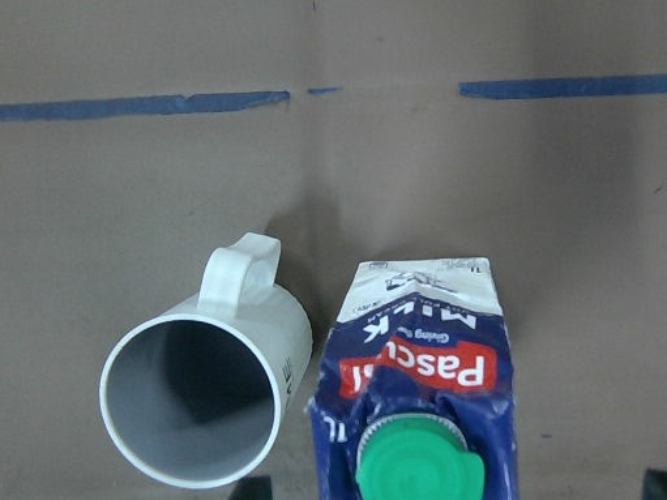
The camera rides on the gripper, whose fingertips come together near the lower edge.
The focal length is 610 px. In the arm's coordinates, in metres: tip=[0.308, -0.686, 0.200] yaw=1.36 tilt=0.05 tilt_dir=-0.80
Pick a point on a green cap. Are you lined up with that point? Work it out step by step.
Green cap: at (419, 477)
Where the gripper would land: (452, 474)
Gap right in the image ~ -0.008 m
Gap up in the image ~ -0.001 m
Image right, in the arm's axes = (cos(yaw), sin(yaw)) = (cos(1.36), sin(1.36)) = (0.209, 0.978)
Image up, in the arm's axes = (-sin(yaw), cos(yaw)) = (-0.978, 0.209)
Move = gap right * image right + gap up * image up = -0.008 * (0.209, 0.978) + (-0.001) * (-0.978, 0.209) = (-0.001, -0.008) m
New position = tip + move = (0.308, -0.686) + (-0.001, -0.008) = (0.307, -0.694) m
Length of the move = sqrt((-0.001)**2 + (-0.008)**2) = 0.008 m
Lined up (within 0.02 m)? 0.008 < 0.02, so yes
